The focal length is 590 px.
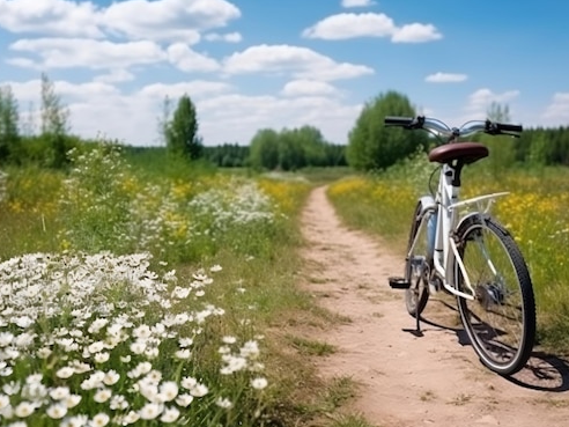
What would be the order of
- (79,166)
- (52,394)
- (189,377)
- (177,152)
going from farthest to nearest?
1. (177,152)
2. (79,166)
3. (189,377)
4. (52,394)

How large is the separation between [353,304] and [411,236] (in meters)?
1.13

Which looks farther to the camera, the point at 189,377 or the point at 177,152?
the point at 177,152

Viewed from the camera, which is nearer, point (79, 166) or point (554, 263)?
point (554, 263)

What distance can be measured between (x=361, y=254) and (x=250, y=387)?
731cm

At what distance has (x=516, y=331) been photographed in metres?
4.21

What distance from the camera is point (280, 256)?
903cm

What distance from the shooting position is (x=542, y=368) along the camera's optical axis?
13.8 ft

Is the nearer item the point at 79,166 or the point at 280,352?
the point at 280,352

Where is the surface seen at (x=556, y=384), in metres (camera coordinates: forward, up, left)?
(3.91, -1.15, -1.82)

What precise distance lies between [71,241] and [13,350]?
4.82 m

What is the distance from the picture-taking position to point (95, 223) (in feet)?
25.4

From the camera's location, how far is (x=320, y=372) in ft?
14.1

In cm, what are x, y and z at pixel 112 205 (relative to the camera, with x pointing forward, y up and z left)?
(816, 11, 237)

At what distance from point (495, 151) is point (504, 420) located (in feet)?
79.6

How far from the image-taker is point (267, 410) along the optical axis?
11.1 feet

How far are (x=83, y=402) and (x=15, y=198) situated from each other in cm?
1342

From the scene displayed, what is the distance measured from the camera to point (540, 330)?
16.0 feet

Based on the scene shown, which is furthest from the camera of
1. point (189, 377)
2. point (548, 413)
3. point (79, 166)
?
point (79, 166)

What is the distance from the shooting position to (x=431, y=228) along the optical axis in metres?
5.09

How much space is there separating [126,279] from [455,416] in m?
2.22

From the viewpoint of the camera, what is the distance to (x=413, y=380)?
166 inches

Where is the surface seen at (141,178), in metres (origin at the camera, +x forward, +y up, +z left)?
(14.53, 0.85, 3.51)
